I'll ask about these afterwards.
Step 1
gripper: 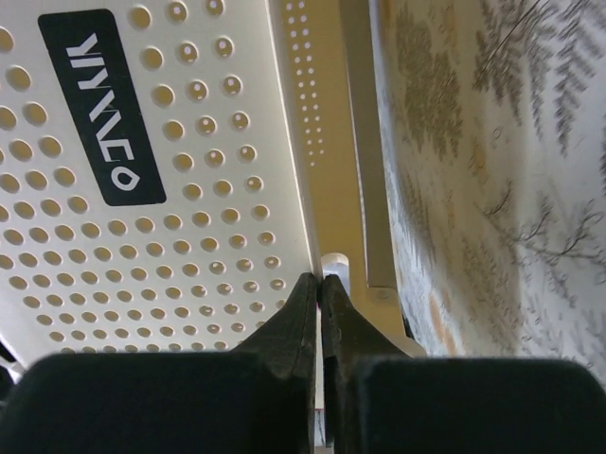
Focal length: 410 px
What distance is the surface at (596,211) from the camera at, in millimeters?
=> around 95 mm
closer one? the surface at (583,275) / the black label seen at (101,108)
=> the surface at (583,275)
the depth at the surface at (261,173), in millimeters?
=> around 152 mm
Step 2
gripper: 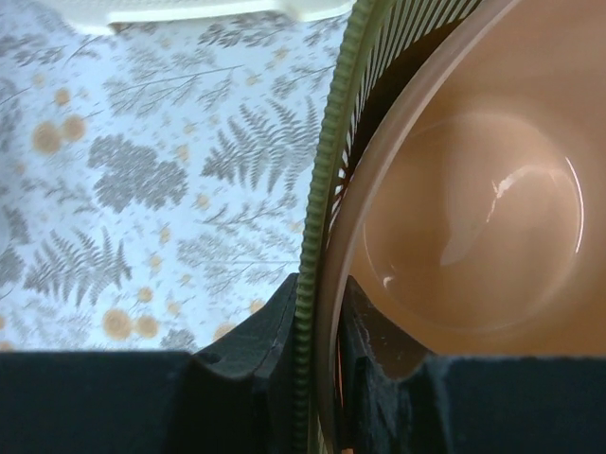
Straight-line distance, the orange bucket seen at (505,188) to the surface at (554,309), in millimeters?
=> around 71 mm
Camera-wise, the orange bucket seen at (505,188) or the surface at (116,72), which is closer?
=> the orange bucket seen at (505,188)
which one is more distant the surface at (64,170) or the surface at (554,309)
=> the surface at (64,170)
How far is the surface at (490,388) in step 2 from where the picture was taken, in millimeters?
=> around 31 mm
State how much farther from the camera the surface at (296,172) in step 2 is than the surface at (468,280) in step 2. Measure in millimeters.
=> around 222 mm
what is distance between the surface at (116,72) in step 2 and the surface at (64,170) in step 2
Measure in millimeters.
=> around 134 mm
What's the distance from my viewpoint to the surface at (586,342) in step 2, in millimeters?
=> around 199 mm
